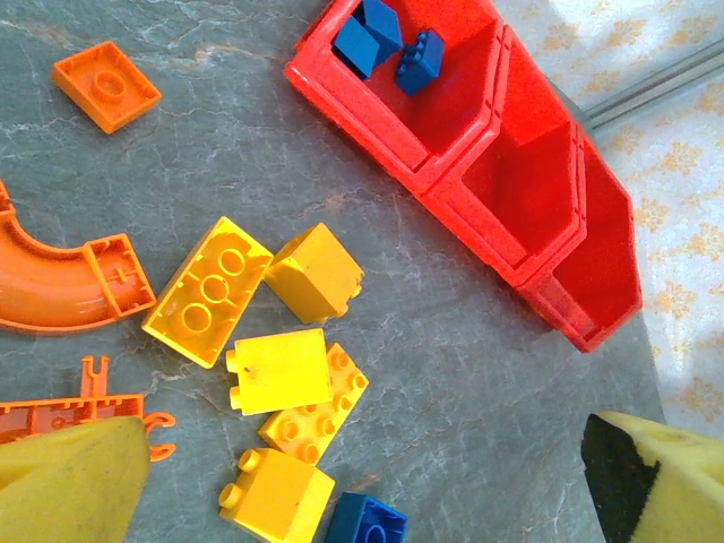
Query: What's the image-vertical offset of the orange square @ [98, 78] from the gripper's line in the wrist camera? No need to be exact. Reply in plain English.
Result: In the tool frame, the up-or-down offset from the tool line to the orange square @ [98, 78] is 0.06 metres up.
Query: How far sideways must you move the gripper to be aligned with the orange arch @ [57, 291]? No need to be exact. Reply in plain English.
Result: The left/right displacement of the orange arch @ [57, 291] relative to the tool tip is 0.11 metres left.
Query: Left or right: which way must the jaws travel to line up with the orange square @ [98, 78]? Reply in plain English.
Result: With the gripper as reference, the orange square @ [98, 78] sits to the left.
